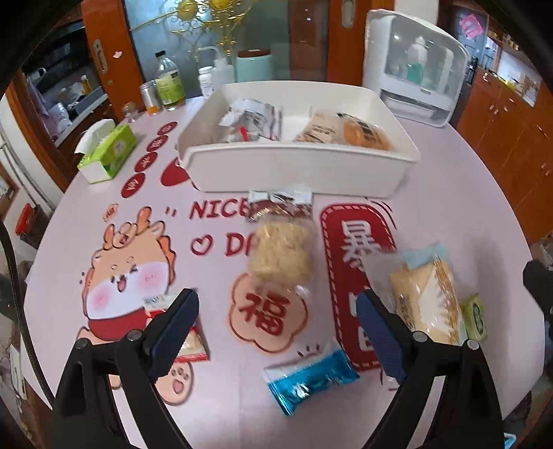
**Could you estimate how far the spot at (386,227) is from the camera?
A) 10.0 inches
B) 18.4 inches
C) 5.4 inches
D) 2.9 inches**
A)

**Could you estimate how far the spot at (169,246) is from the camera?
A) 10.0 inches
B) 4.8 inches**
A)

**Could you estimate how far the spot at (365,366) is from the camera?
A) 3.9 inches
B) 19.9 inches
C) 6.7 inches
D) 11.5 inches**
C)

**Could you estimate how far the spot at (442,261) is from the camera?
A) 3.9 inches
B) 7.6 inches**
B)

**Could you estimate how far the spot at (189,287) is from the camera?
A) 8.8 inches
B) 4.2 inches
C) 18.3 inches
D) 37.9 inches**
A)

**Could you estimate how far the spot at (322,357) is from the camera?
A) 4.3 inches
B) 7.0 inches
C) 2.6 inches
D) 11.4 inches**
B)

